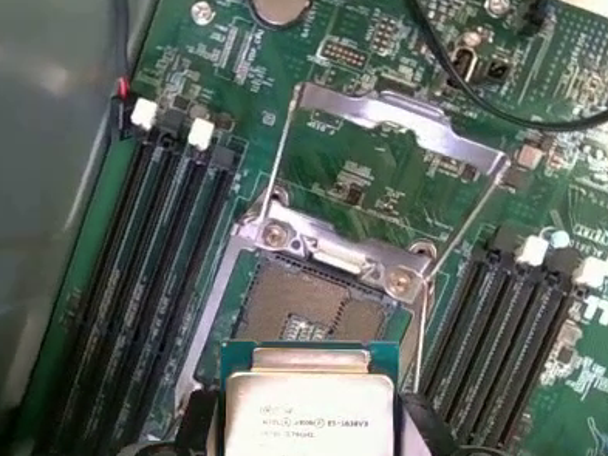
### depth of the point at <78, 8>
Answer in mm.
165 mm

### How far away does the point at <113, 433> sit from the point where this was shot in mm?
229 mm

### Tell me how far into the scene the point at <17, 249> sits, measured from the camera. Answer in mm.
183 mm

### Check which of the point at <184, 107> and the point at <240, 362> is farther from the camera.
The point at <184, 107>

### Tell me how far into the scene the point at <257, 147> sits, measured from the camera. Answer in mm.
220 mm

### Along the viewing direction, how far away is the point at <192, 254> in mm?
221 mm

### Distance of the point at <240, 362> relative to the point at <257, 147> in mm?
95 mm

